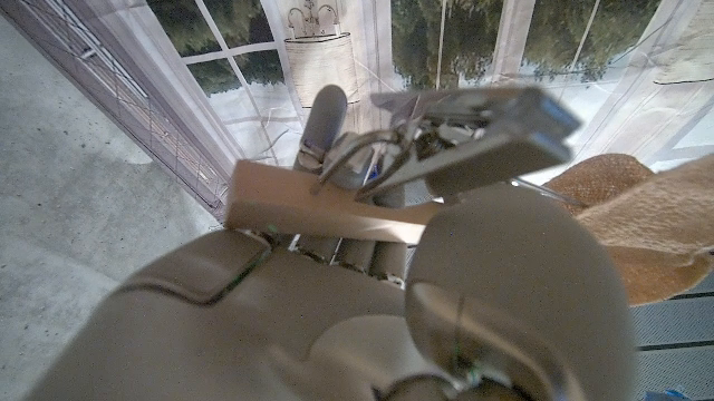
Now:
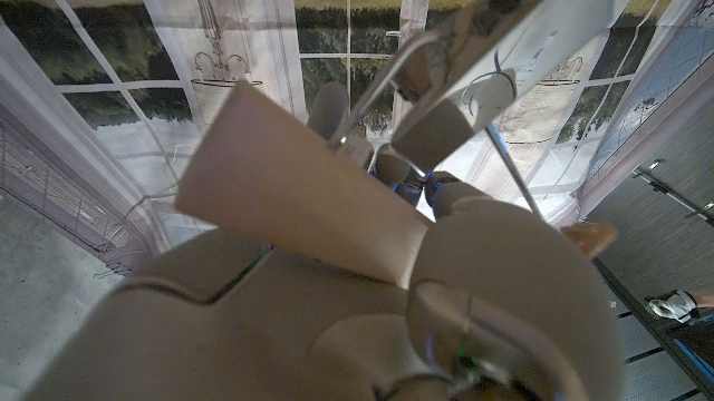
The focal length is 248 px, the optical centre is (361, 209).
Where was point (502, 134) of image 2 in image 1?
[649, 71]
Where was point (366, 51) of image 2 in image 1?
out of view
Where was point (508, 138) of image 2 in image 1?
[657, 77]
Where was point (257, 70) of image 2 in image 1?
[345, 20]
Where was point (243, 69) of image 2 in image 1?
[333, 20]
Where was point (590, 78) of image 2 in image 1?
out of view
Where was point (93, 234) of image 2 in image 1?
[208, 192]
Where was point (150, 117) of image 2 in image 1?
[249, 82]
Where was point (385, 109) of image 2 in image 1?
[485, 51]
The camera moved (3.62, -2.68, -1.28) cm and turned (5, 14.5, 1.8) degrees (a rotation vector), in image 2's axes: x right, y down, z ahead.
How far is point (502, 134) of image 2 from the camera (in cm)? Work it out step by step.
In image 1: (649, 71)
Lens distortion: small, but non-square pixels can throw off triangulation
Depth ~ 49.5 cm
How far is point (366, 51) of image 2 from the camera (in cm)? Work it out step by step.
In image 1: out of view, so can't triangulate
Depth ~ 38.9 cm
